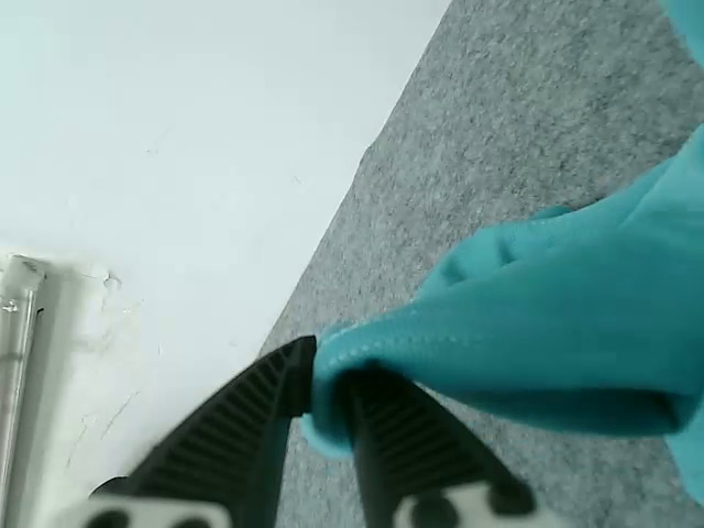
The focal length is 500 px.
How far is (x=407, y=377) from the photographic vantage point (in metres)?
0.12

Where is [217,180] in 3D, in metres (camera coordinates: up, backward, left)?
(0.081, -0.475, 0.128)

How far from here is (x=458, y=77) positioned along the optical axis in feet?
1.15

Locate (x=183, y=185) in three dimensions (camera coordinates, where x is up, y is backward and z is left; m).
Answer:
(0.077, -0.478, 0.161)

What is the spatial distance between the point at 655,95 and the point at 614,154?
0.03m

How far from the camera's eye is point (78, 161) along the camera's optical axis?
1.500 feet

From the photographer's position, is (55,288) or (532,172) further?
(55,288)

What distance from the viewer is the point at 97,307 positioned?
1.891 ft

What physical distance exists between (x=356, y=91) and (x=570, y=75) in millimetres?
216

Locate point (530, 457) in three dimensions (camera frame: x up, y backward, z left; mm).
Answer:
(-79, -205, -74)

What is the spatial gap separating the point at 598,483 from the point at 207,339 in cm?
51.4

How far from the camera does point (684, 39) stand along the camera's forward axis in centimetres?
19.2

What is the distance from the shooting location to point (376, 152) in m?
0.45

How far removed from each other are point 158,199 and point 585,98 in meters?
0.39

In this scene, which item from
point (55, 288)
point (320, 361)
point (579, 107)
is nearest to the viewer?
point (320, 361)

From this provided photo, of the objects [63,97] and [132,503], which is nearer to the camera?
[132,503]

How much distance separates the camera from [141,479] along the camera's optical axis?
0.08 metres

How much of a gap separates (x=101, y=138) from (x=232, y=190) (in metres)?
0.12

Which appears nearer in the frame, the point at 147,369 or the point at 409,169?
the point at 409,169

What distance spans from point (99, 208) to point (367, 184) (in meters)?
0.27

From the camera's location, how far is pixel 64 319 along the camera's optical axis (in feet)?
1.92

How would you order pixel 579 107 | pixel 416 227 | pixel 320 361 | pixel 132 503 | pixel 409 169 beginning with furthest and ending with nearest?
pixel 409 169 → pixel 416 227 → pixel 579 107 → pixel 320 361 → pixel 132 503

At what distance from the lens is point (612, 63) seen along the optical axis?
0.734ft
